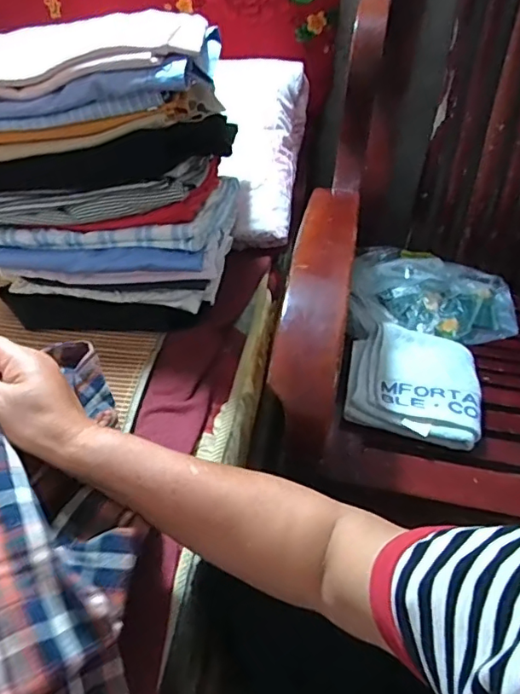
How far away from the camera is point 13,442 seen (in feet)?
1.305

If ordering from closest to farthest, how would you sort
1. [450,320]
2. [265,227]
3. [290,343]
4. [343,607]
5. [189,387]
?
[343,607], [290,343], [189,387], [265,227], [450,320]

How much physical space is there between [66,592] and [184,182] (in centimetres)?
42.9

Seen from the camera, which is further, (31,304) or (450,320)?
(450,320)

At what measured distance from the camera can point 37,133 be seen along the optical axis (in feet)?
1.847

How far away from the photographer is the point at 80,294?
66.5cm

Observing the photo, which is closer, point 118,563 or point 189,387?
point 118,563

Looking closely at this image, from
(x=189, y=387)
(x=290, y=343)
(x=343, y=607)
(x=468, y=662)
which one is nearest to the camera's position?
(x=468, y=662)

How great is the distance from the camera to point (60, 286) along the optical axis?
665 millimetres

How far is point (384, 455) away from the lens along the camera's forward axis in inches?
27.59

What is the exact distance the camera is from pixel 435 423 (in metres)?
0.683

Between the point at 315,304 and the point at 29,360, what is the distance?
0.966 feet

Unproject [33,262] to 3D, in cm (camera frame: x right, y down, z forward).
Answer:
(-27.0, -10.1, 63.6)

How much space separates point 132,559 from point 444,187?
32.86 inches

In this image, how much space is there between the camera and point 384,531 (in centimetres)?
39.2

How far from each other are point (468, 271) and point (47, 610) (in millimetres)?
873

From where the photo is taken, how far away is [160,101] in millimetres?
550

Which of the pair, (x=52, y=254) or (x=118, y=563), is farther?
(x=52, y=254)

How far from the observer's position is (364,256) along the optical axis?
3.146 feet

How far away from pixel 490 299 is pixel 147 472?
2.555ft

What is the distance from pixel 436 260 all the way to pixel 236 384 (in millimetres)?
491

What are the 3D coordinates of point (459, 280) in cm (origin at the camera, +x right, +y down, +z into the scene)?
(36.3, -12.2, 97.0)

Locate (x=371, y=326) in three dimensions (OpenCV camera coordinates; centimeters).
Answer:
(17.7, -3.2, 84.5)
